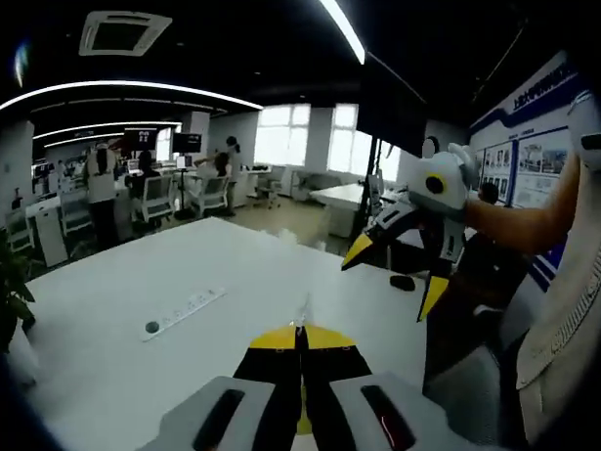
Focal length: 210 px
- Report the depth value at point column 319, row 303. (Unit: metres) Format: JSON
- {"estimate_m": 0.559}
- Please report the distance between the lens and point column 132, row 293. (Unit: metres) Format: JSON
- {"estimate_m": 0.444}
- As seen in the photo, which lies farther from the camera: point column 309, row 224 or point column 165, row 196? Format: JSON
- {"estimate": "point column 309, row 224"}
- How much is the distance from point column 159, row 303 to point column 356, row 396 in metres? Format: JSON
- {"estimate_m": 0.597}
